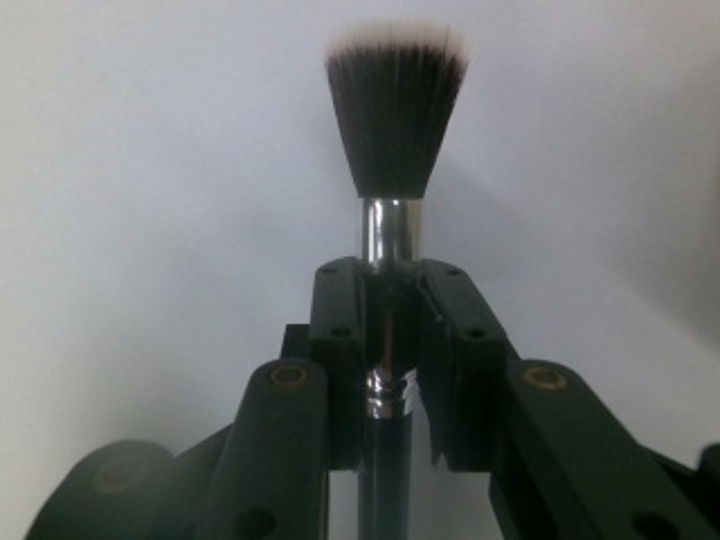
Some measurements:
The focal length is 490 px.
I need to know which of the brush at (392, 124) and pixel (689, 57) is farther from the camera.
Seen from the camera, of the brush at (392, 124) and pixel (689, 57) the further one is pixel (689, 57).
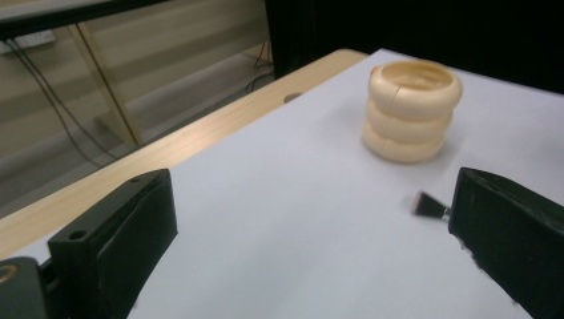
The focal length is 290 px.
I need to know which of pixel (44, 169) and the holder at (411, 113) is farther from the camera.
Seen from the camera, of pixel (44, 169) and the holder at (411, 113) the further one is pixel (44, 169).
